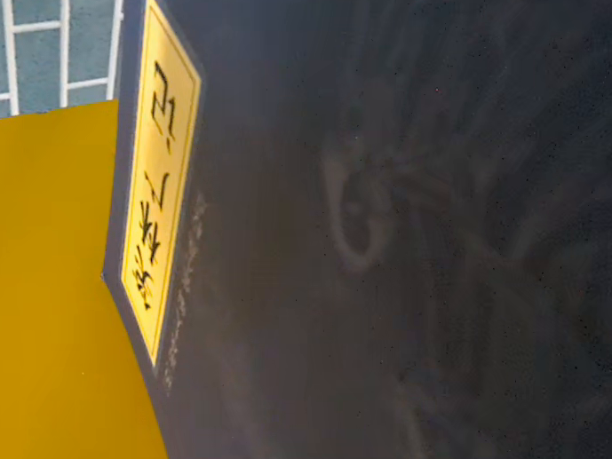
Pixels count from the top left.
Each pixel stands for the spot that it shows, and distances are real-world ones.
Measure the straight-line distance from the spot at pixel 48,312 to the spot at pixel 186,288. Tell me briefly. Around 0.08 meters.
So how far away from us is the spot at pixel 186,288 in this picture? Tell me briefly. 0.14 meters or so.
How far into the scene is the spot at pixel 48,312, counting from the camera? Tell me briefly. That's 0.20 meters.
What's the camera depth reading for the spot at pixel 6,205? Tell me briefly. About 0.21 meters.
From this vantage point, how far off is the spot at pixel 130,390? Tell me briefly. Approximately 0.19 meters.
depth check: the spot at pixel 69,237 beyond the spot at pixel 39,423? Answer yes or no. yes
